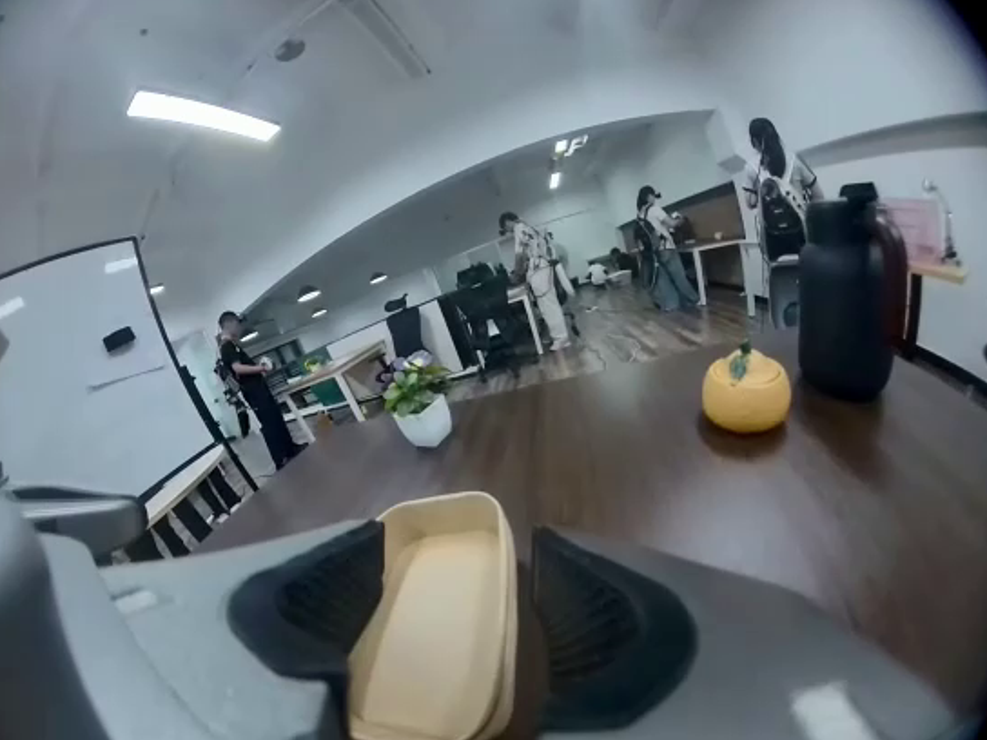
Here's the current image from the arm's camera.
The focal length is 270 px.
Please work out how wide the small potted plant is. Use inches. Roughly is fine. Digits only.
4
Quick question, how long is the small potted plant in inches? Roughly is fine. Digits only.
6
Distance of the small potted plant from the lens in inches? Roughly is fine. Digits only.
16
